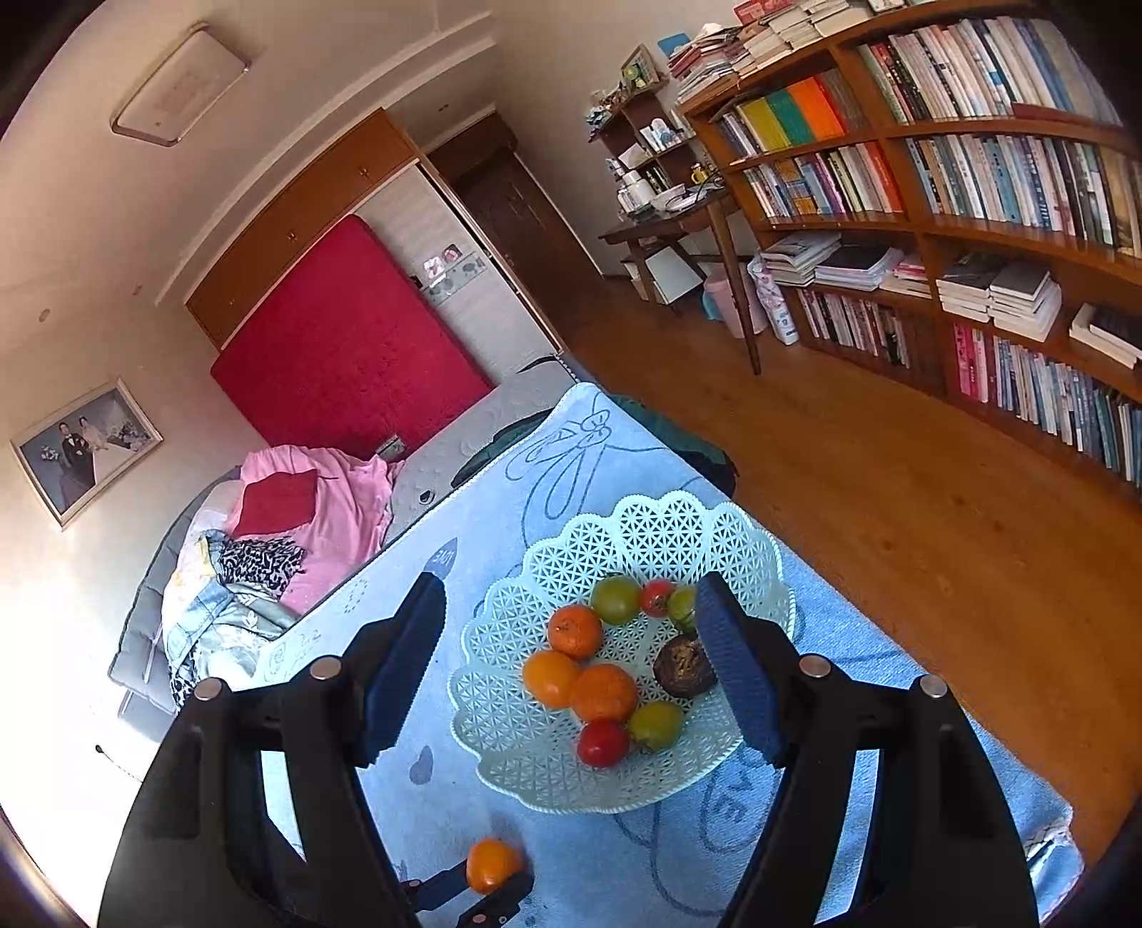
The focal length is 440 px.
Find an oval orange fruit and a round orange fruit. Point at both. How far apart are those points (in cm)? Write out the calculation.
Oval orange fruit: pixel (549, 672), depth ≈ 25.3 cm
Round orange fruit: pixel (572, 629), depth ≈ 27.3 cm
Offset across the image ≈ 2.6 cm
Depth offset = 27.3 - 25.3 = 2.0 cm
Total distance = √(offset across the image² + depth offset²) = √(2.6² + 2.0²) = 3.3 cm
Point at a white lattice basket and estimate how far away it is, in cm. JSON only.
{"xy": [521, 742], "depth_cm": 22.6}
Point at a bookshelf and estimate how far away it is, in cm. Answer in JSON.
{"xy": [933, 343], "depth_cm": 93.5}
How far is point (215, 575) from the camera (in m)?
1.138
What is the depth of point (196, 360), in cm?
256.9
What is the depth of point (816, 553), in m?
0.965
